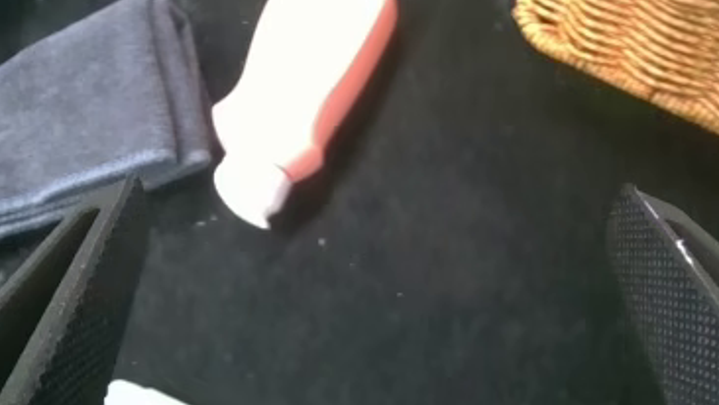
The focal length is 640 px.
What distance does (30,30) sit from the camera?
0.339 meters

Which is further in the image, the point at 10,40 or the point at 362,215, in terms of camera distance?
the point at 10,40

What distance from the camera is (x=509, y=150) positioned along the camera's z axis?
25.1 centimetres

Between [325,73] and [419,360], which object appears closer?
[419,360]

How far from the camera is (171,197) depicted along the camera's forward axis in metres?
0.276

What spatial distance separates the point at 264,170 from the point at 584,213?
119 millimetres

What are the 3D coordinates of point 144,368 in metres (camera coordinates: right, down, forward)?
(-0.085, 0.066, 0.245)

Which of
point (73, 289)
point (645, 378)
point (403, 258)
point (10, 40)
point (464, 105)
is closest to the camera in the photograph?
point (73, 289)

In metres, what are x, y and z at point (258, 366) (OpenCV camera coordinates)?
(-0.038, 0.062, 0.236)

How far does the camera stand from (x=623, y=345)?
0.213 meters

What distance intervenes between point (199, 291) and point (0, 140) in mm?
115

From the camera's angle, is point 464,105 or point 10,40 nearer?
point 464,105

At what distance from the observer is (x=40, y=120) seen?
272 mm

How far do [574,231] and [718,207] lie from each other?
0.048 m

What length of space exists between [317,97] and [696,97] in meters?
0.137

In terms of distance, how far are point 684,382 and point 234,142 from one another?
0.623 feet

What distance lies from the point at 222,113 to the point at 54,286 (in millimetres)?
173

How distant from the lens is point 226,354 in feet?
0.788

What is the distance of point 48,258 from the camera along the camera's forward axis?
9.7 centimetres

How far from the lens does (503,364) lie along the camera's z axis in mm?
218

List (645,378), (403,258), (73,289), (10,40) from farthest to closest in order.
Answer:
(10,40), (403,258), (645,378), (73,289)

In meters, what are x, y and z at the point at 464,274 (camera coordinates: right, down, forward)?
(0.038, 0.026, 0.234)

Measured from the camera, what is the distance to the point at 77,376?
90 mm
